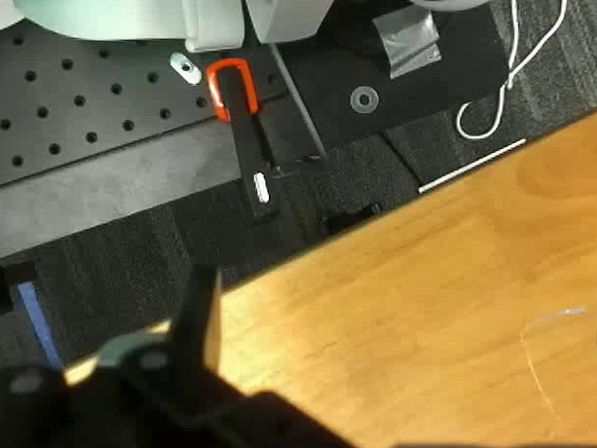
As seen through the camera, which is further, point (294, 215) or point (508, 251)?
point (294, 215)

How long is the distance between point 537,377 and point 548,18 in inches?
40.95

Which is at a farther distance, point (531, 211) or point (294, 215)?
point (294, 215)

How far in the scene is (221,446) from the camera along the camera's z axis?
3.57 inches

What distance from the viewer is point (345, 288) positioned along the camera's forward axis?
0.37 m

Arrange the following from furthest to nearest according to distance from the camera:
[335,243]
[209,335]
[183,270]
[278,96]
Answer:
1. [183,270]
2. [278,96]
3. [335,243]
4. [209,335]

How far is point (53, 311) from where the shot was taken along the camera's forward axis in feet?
4.00

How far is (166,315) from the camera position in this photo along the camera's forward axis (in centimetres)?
123.9

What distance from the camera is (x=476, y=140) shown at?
1.28 meters

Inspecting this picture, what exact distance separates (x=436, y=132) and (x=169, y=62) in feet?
2.85

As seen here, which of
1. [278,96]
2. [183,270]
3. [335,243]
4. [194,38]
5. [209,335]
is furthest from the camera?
[183,270]

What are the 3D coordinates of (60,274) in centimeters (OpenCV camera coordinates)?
(-40.7, 8.6, 121.7)

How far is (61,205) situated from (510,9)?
40.07 inches

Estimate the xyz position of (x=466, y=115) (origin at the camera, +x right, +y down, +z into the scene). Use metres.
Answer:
(0.297, -0.194, 1.271)

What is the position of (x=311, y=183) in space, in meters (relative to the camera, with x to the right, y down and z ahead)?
(0.022, -0.071, 1.247)

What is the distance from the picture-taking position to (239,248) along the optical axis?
124.4cm

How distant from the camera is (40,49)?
46.2cm

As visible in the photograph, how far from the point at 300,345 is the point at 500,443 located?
0.387 ft

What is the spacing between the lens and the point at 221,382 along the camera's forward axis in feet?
0.36

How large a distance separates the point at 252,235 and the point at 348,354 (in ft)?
2.88

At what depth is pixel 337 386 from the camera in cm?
37.6

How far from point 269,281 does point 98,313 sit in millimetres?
928

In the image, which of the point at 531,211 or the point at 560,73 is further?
the point at 560,73
